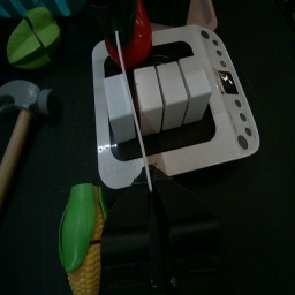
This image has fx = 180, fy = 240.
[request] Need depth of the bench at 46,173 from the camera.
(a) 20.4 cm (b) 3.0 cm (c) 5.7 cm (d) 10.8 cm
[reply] a
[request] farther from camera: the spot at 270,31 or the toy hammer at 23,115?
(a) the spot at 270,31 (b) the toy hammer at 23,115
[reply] a
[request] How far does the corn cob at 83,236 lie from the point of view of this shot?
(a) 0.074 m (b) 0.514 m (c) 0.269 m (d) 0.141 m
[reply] d
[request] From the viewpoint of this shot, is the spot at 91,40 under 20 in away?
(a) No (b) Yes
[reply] b
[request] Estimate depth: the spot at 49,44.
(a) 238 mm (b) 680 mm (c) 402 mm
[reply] a
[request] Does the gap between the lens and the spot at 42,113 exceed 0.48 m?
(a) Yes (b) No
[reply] b
